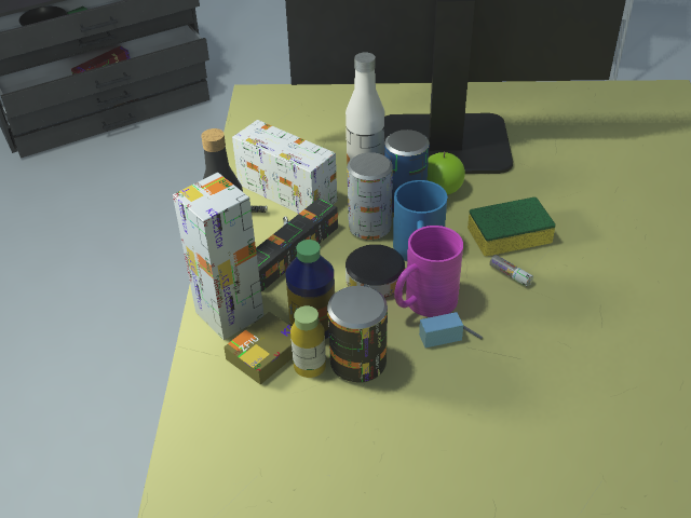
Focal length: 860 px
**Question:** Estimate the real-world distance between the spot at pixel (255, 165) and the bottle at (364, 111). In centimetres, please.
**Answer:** 20 cm

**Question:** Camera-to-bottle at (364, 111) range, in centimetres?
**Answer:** 130 cm

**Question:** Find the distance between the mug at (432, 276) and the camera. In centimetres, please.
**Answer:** 114 cm

